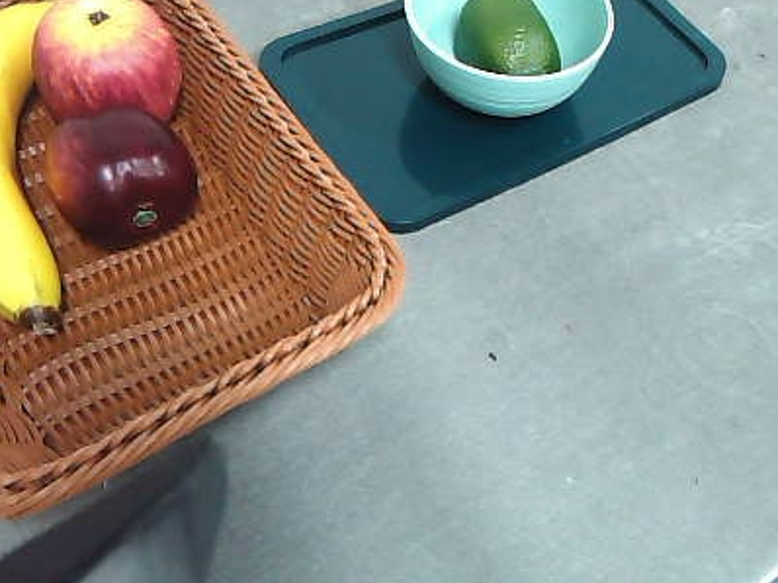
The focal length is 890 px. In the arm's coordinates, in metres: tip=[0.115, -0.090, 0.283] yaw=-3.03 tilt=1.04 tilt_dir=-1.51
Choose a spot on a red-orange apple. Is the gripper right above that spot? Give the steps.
Red-orange apple: at (104, 53)
Where the gripper would land: below the picture
Error right in the picture ~ -0.179 m
Error up in the picture ~ 0.282 m
Picture right, in the arm's axes = (cos(yaw), sin(yaw)) = (cos(-3.03), sin(-3.03)) = (-0.994, -0.111)
Picture up, in the arm's axes = (-sin(yaw), cos(yaw)) = (0.111, -0.994)
Move = error right * picture right + error up * picture up = -0.179 * (-0.994, -0.111) + 0.282 * (0.111, -0.994) = (0.209, -0.260) m
Target = tip + move = (0.115, -0.090) + (0.209, -0.260) = (0.324, -0.350) m
Length of the move = sqrt(0.209**2 + (-0.260)**2) = 0.334 m
Lined up (within 0.02 m)? 0.334 >= 0.02, so no
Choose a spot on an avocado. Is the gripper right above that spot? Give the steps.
Avocado: at (509, 30)
Where the gripper would land: below the picture
Error right in the picture ~ 0.015 m
Error up in the picture ~ 0.353 m
Picture right, in the arm's axes = (cos(yaw), sin(yaw)) = (cos(-3.03), sin(-3.03)) = (-0.994, -0.111)
Picture up, in the arm's axes = (-sin(yaw), cos(yaw)) = (0.111, -0.994)
Move = error right * picture right + error up * picture up = 0.015 * (-0.994, -0.111) + 0.353 * (0.111, -0.994) = (0.024, -0.353) m
Target = tip + move = (0.115, -0.090) + (0.024, -0.353) = (0.139, -0.443) m
Length of the move = sqrt(0.024**2 + (-0.353)**2) = 0.354 m
Lined up (within 0.02 m)? 0.354 >= 0.02, so no
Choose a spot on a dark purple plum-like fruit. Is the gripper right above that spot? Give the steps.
Dark purple plum-like fruit: at (120, 175)
Where the gripper would land: below the picture
Error right in the picture ~ -0.160 m
Error up in the picture ~ 0.221 m
Picture right, in the arm's axes = (cos(yaw), sin(yaw)) = (cos(-3.03), sin(-3.03)) = (-0.994, -0.111)
Picture up, in the arm's axes = (-sin(yaw), cos(yaw)) = (0.111, -0.994)
Move = error right * picture right + error up * picture up = -0.160 * (-0.994, -0.111) + 0.221 * (0.111, -0.994) = (0.184, -0.202) m
Target = tip + move = (0.115, -0.090) + (0.184, -0.202) = (0.299, -0.292) m
Length of the move = sqrt(0.184**2 + (-0.202)**2) = 0.273 m
Lined up (within 0.02 m)? 0.273 >= 0.02, so no
